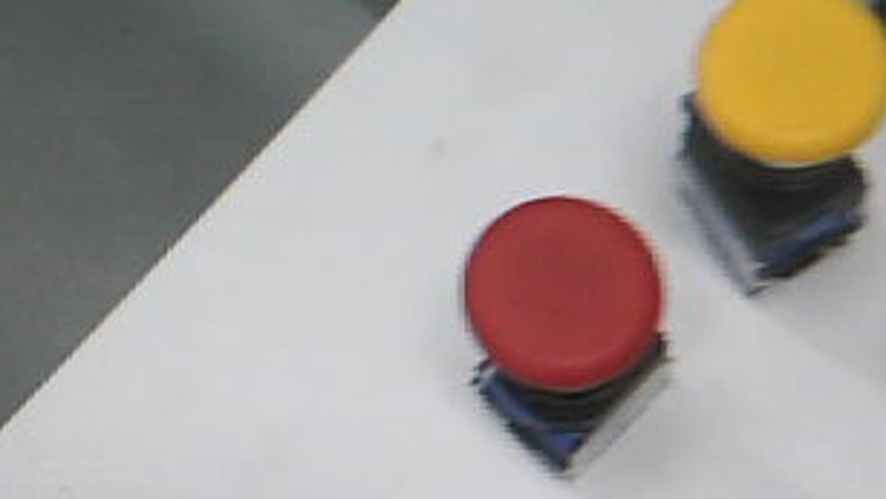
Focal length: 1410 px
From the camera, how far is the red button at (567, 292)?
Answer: It's about 0.261 m away.
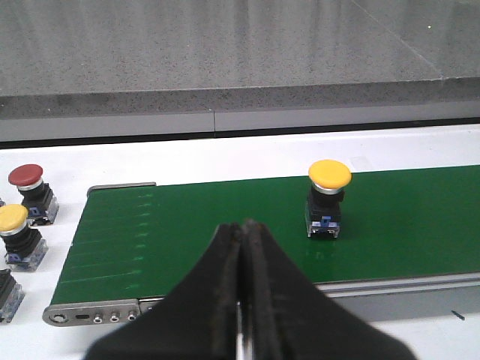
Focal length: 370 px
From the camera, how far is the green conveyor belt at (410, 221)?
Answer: It's about 0.385 m away.
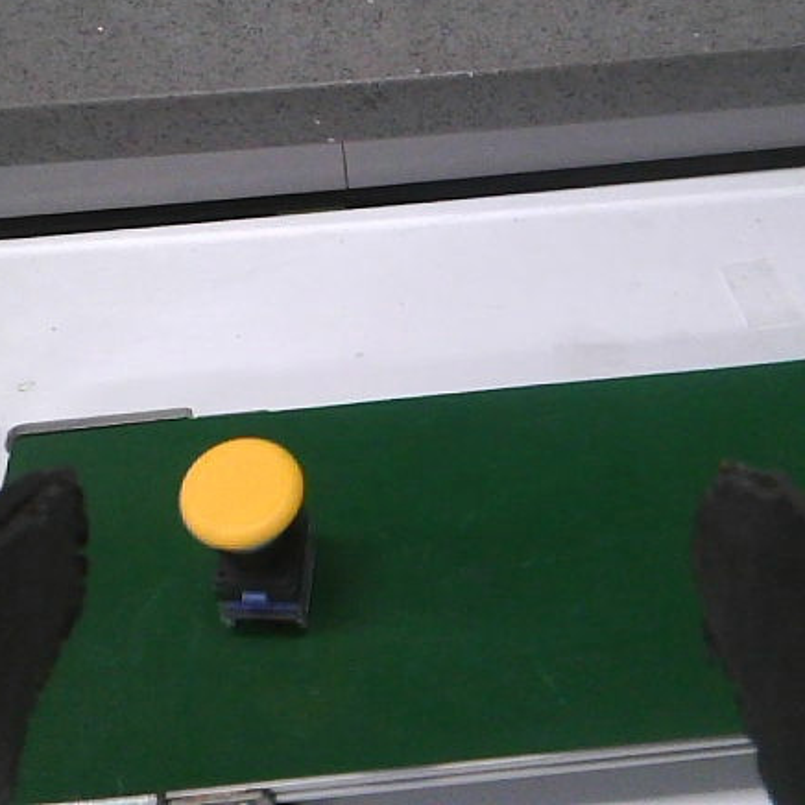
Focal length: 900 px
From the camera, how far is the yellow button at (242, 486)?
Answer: It's about 0.288 m away.
